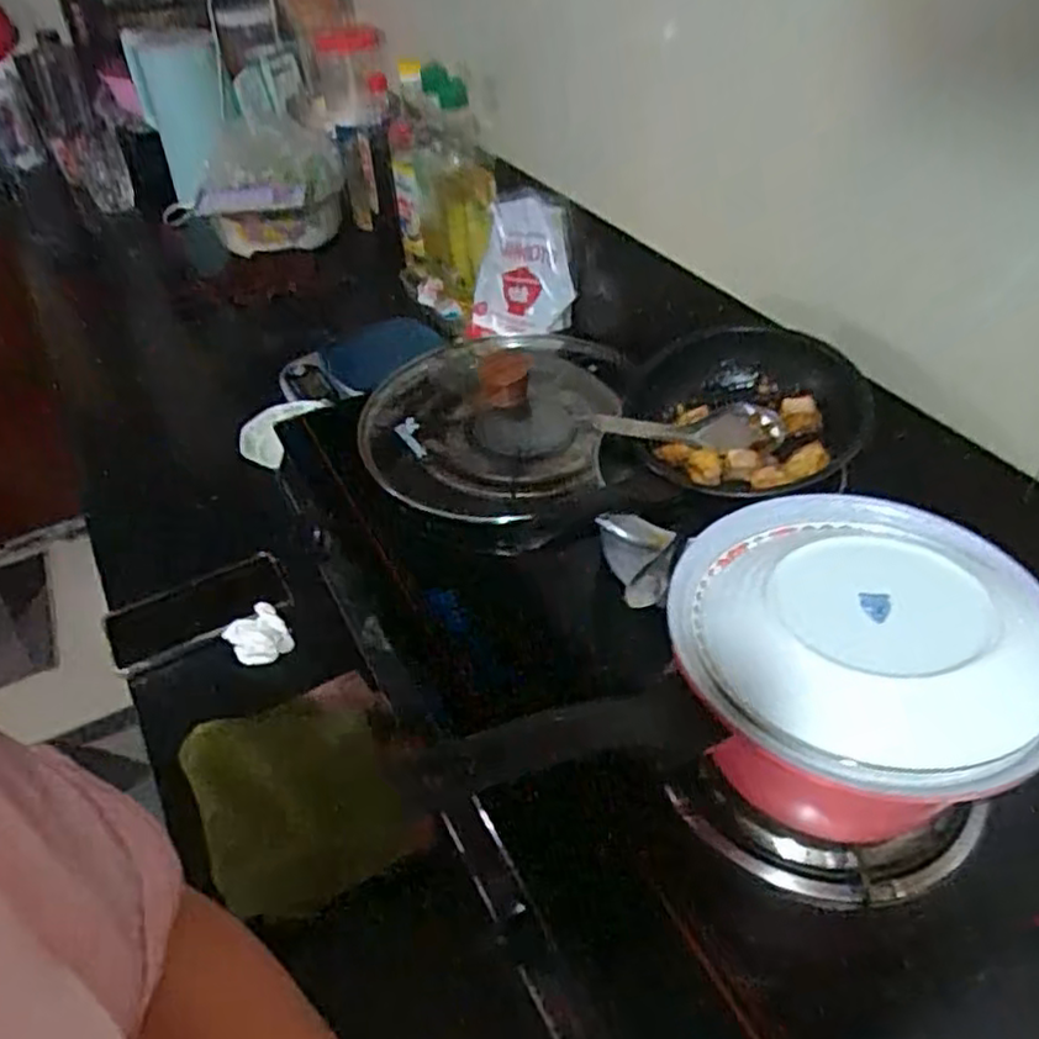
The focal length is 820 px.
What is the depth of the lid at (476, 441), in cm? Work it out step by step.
Edges: (361, 412), (623, 412)
Real size ≈ 26.2 cm
Size in the image = 623 − 361 = 262 px
Distance from the camera = focal length × real size ÷ size in the image = 820 × 26.2 ÷ 262 = 82.0 cm
